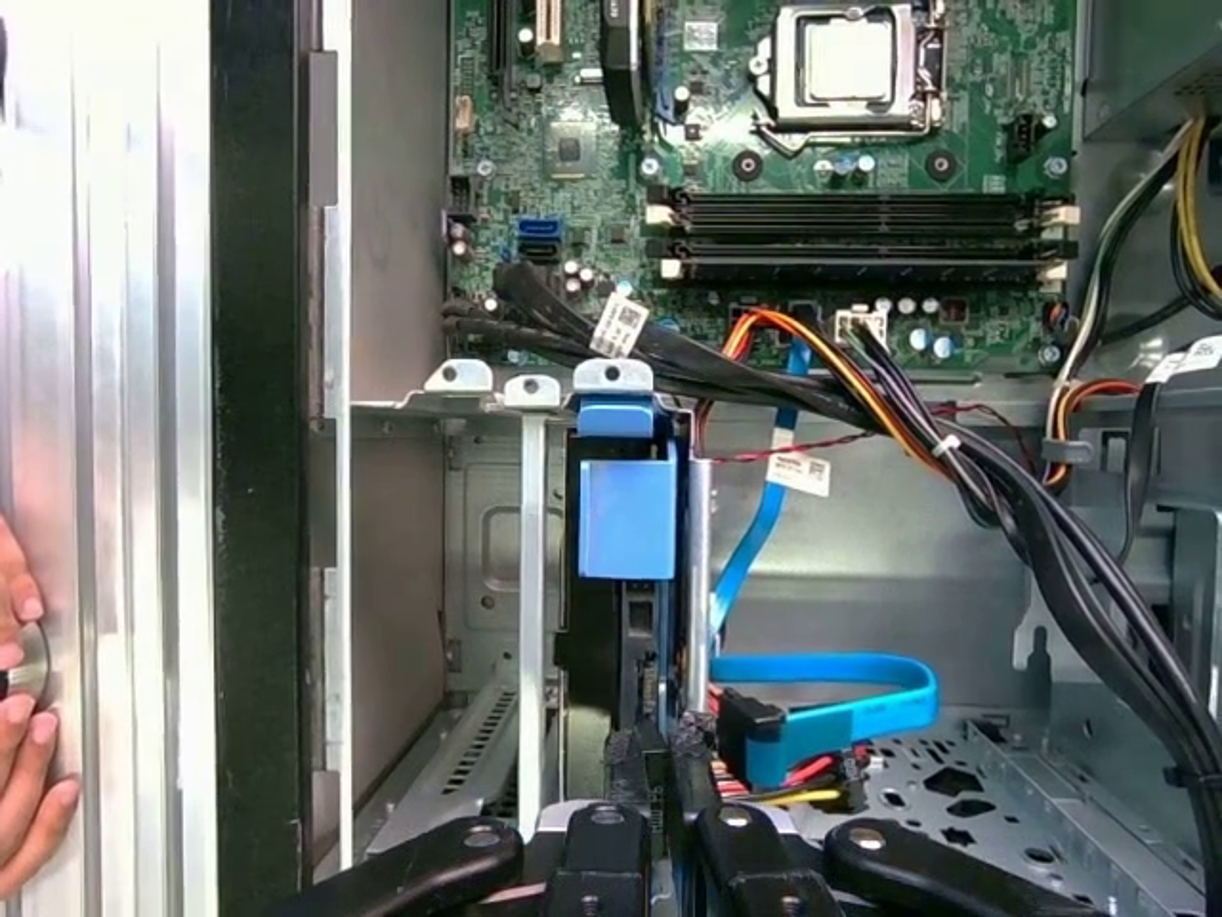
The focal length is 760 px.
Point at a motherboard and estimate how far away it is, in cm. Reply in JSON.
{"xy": [833, 163], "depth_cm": 29.3}
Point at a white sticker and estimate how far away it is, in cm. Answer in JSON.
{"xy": [799, 472], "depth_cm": 26.1}
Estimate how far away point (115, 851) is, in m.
0.347
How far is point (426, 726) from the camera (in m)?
0.283
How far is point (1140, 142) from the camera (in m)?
0.294
